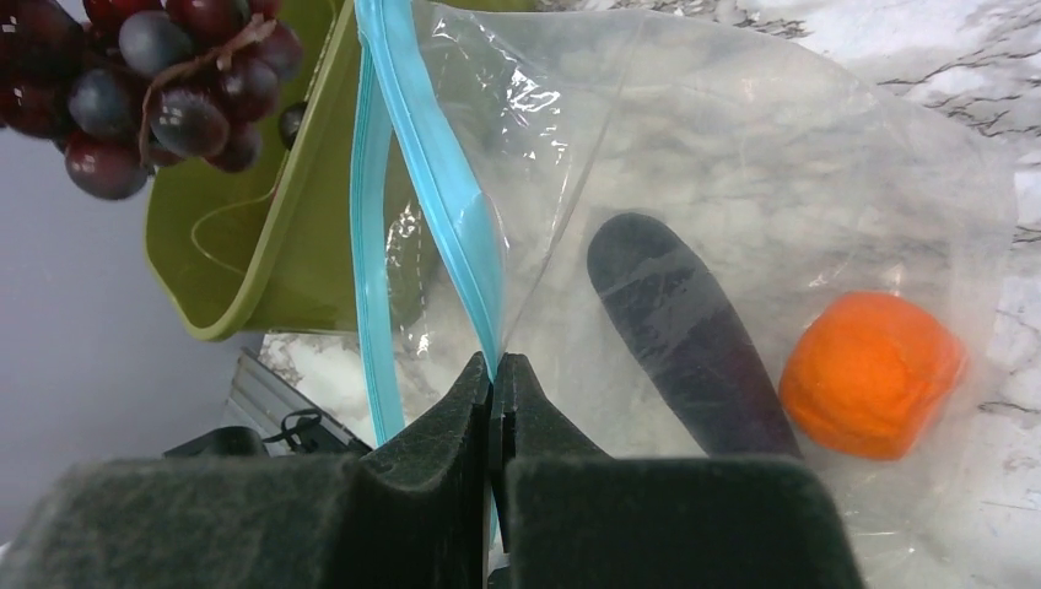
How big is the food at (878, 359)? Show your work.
Physical size ≈ 7.4 cm
Endpoints: (820, 443), (916, 307)
Size in the image = √((916 − 820)² + (443 − 307)²) = 166 px
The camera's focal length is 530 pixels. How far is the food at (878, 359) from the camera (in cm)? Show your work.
Distance from the camera = focal length × physical size ÷ size in the image = 530 × 7.4 ÷ 166 = 23.6 cm
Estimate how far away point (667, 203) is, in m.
0.346
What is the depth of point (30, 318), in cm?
54.4
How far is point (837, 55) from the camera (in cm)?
29.4
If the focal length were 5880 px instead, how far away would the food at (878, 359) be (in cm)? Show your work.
Distance from the camera = focal length × physical size ÷ size in the image = 5880 × 7.4 ÷ 166 = 262.1 cm
